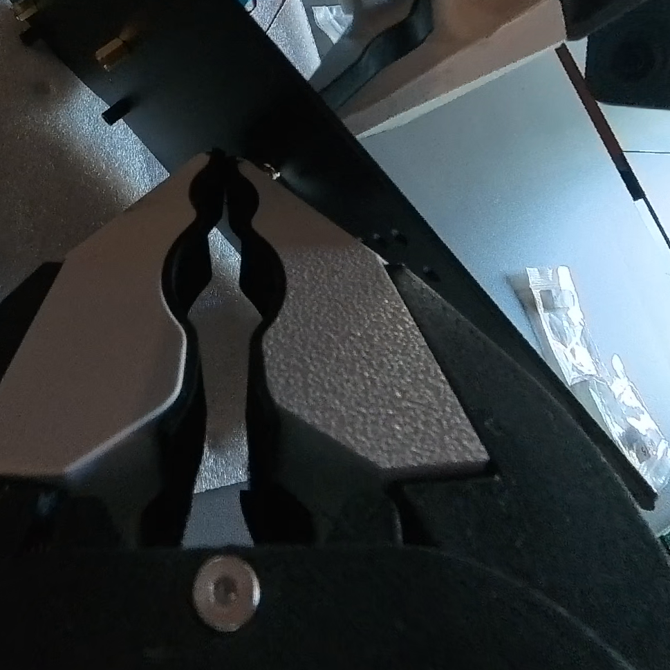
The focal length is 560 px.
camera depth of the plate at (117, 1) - 4.6 in.
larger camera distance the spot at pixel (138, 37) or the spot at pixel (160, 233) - The spot at pixel (138, 37).
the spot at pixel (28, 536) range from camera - 2.4 in.
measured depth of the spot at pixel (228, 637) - 2.1 in.
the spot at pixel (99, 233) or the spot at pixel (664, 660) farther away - The spot at pixel (99, 233).
